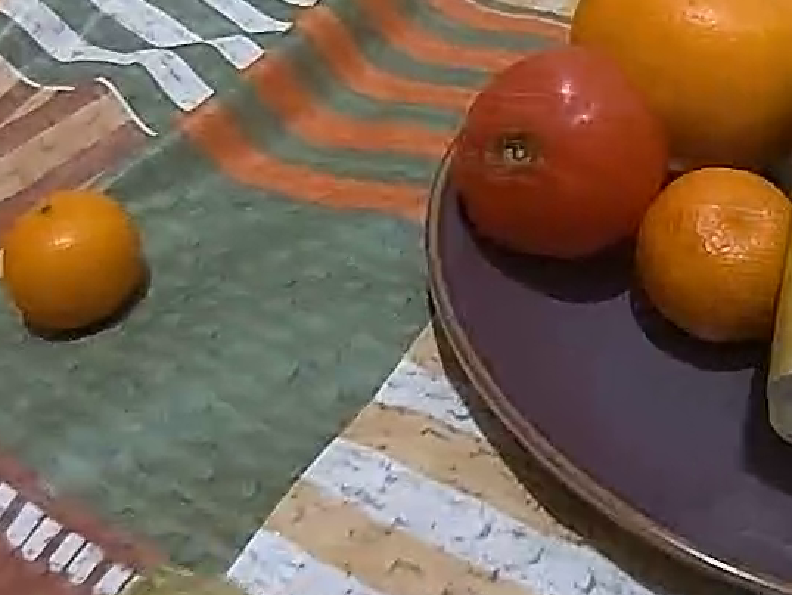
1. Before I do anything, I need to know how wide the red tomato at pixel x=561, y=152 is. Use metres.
roughly 0.045 metres
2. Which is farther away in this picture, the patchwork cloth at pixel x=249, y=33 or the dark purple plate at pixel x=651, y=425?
the patchwork cloth
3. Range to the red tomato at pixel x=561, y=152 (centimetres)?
roughly 17.7 centimetres
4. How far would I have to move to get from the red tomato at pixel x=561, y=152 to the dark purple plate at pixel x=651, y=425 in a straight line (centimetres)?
roughly 5.7 centimetres
